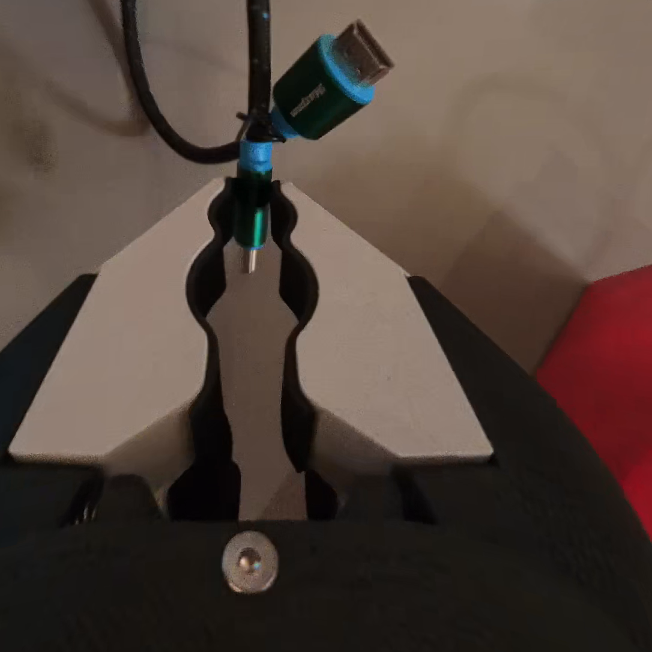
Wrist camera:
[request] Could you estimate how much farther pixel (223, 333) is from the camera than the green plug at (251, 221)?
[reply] My estimate is 3.2 in.
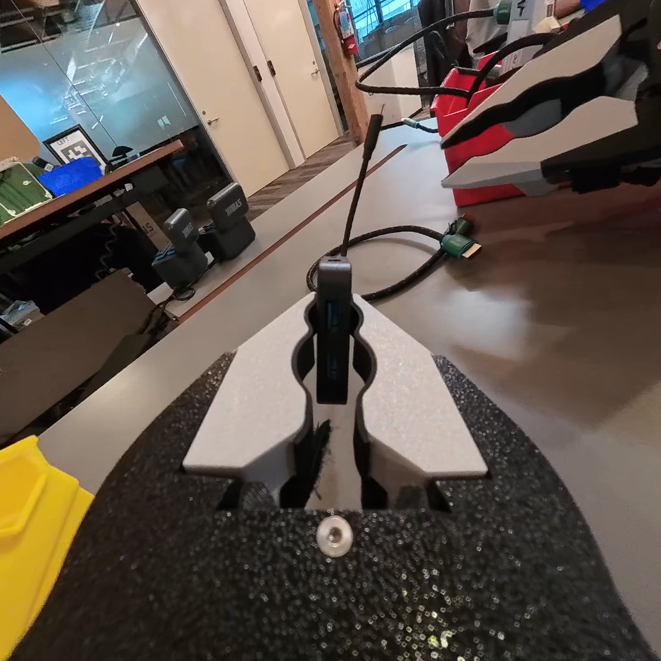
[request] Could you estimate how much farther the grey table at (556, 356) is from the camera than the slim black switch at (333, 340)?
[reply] My estimate is 2.1 in.
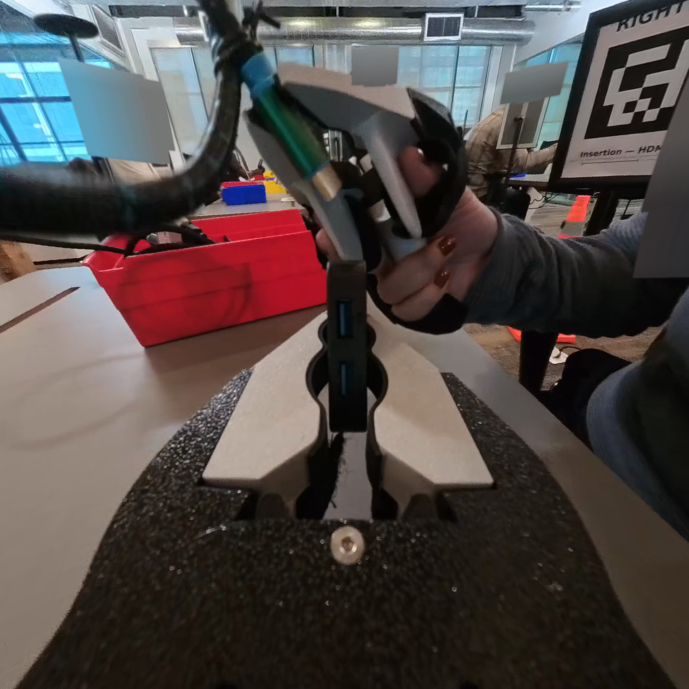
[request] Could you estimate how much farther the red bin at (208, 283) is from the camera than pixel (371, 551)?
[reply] My estimate is 10.7 in.
